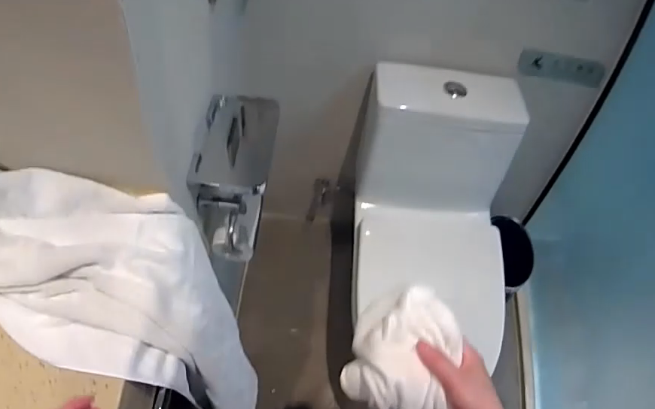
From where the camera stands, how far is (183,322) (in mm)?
611

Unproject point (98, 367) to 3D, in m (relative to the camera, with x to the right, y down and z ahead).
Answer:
(-0.287, 0.219, 0.520)

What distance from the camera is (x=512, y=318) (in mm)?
1474

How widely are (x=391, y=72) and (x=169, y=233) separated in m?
0.62

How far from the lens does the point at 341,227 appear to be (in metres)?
1.57

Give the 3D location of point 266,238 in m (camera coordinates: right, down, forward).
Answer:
(-0.192, 0.108, 1.467)

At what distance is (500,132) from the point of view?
3.367ft

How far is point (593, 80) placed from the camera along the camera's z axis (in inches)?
41.40

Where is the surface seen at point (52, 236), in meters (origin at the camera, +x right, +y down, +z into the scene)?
(-0.388, 0.055, 0.574)

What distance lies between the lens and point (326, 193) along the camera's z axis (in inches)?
58.50

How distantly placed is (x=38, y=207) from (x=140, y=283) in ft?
0.66

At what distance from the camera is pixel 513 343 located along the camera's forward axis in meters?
1.41

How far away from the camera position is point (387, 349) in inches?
17.88

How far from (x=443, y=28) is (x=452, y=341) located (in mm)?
755

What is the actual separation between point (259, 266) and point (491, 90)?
867 mm

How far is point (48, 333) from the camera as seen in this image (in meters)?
0.53
